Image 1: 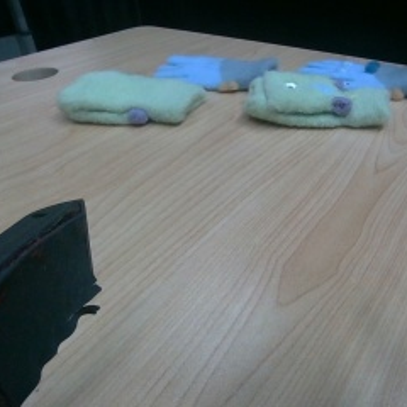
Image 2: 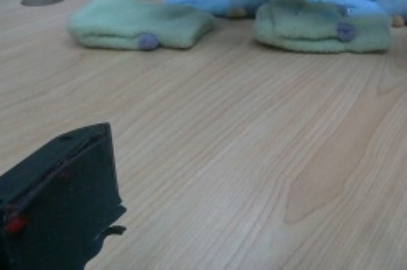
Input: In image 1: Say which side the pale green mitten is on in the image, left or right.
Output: left
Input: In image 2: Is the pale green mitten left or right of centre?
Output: right
